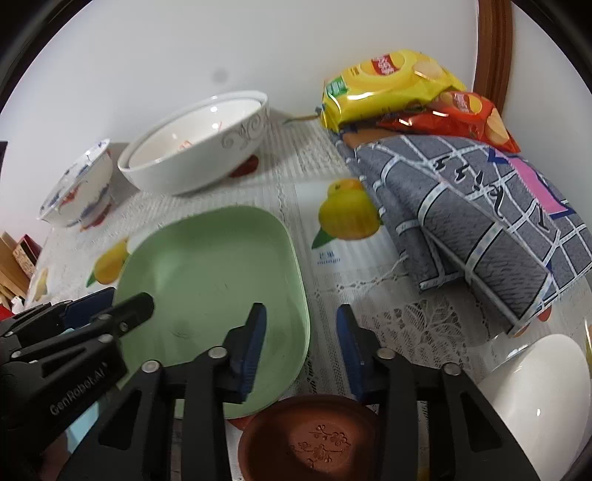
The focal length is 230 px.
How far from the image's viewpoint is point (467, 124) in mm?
192

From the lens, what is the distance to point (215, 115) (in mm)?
273

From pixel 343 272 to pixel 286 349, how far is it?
0.07 metres

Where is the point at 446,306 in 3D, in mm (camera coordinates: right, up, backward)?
(98, -36, -128)

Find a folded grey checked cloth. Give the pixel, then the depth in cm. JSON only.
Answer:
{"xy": [481, 215], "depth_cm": 9.4}

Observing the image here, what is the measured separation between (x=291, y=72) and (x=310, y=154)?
6.44 inches

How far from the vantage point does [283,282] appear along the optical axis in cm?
15.2

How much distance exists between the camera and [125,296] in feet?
0.44

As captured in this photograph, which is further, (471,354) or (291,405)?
(471,354)

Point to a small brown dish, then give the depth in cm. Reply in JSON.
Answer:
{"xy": [315, 437], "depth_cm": 8.8}

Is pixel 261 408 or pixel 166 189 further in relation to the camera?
pixel 166 189

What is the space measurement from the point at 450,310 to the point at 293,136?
27.3 cm

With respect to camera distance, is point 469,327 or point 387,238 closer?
point 469,327

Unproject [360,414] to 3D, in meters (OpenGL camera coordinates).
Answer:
(0.027, -0.073, -0.082)

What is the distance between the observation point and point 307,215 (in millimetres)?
190

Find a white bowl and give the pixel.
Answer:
(540, 381)

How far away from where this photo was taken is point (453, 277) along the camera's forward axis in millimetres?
125

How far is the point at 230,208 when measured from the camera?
16.1cm

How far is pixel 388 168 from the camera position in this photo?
145 millimetres

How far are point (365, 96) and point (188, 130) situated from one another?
0.818 feet
